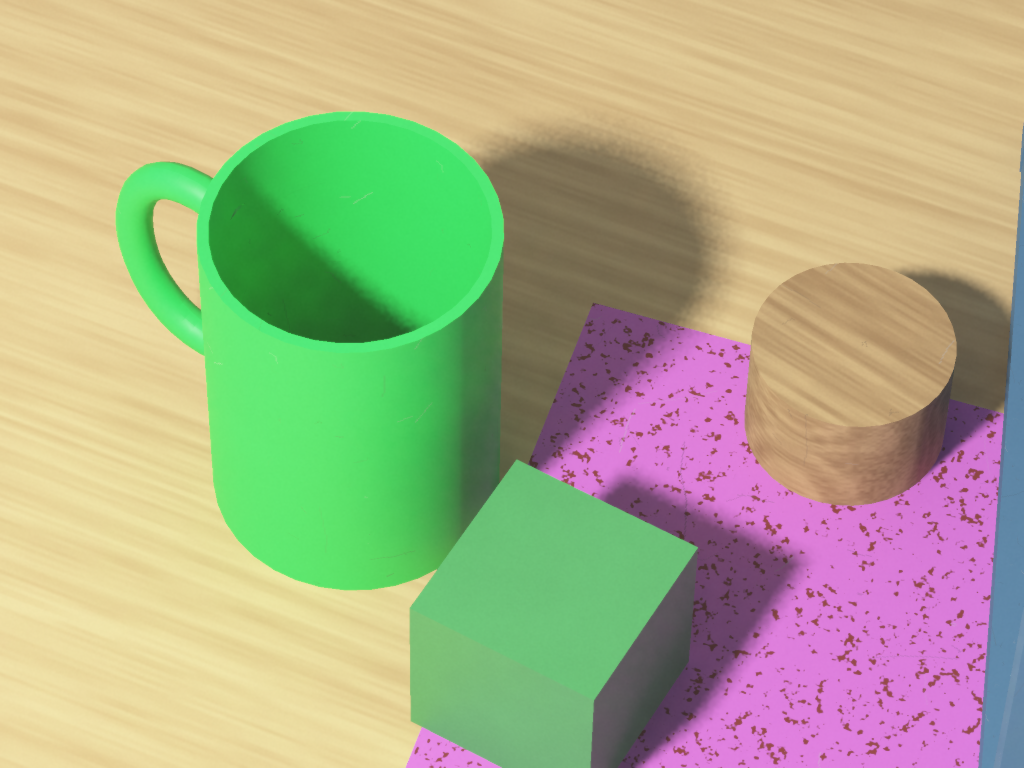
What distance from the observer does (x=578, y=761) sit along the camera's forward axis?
1.149 meters

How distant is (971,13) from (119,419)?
28.4 centimetres

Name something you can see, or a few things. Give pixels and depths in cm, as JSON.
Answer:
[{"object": "mug", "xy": [339, 268], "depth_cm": 121.4}]

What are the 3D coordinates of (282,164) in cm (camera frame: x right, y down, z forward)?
(-5.9, -5.7, 117.1)

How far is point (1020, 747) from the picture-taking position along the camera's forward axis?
41.46 inches

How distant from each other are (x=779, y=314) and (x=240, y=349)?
16.1 centimetres

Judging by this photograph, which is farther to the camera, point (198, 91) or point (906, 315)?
point (198, 91)

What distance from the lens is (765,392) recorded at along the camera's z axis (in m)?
1.206

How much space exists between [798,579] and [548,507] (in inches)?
3.45

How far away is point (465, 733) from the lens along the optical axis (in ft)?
3.840

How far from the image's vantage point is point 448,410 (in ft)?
3.792

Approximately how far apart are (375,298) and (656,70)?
0.137m

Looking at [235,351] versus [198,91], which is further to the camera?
[198,91]

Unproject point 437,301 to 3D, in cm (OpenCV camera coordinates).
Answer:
(-2.0, -2.2, 121.4)

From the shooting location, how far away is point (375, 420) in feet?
3.755

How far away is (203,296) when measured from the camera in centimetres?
114.7

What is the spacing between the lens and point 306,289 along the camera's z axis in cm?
121.8

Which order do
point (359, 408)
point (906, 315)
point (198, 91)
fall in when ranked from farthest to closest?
point (198, 91)
point (906, 315)
point (359, 408)
